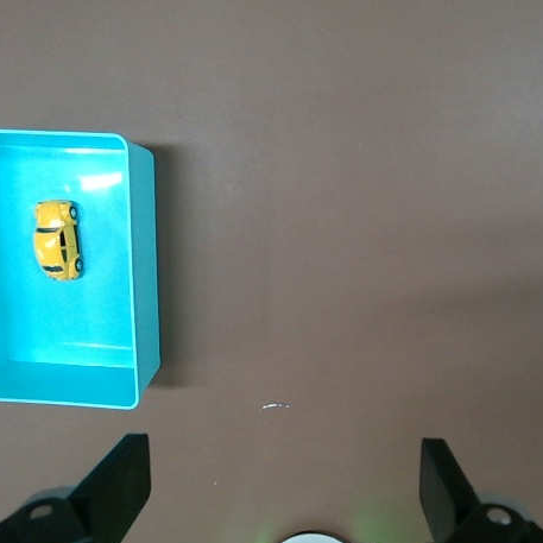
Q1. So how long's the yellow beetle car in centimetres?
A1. around 10.2 cm

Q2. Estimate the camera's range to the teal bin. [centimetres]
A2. It's 64.8 cm away.

